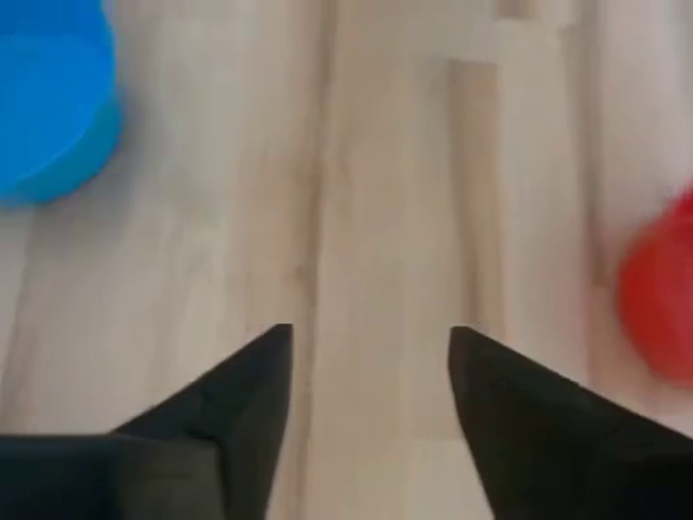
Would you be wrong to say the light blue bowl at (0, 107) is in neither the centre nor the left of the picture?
yes
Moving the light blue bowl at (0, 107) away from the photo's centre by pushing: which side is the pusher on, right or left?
right
